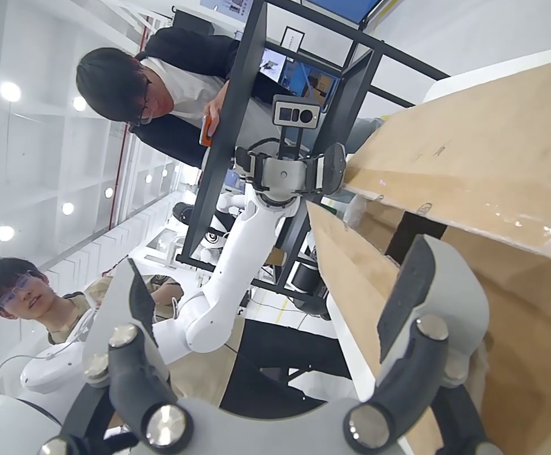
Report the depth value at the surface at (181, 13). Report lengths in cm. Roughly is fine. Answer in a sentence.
The surface at (181, 13) has a depth from the camera of 309 cm.
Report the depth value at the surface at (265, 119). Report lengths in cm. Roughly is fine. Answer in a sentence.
The surface at (265, 119) has a depth from the camera of 104 cm.
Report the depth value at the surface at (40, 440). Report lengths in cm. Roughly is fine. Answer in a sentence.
The surface at (40, 440) has a depth from the camera of 33 cm.
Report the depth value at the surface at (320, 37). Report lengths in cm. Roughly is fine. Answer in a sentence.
The surface at (320, 37) has a depth from the camera of 307 cm.
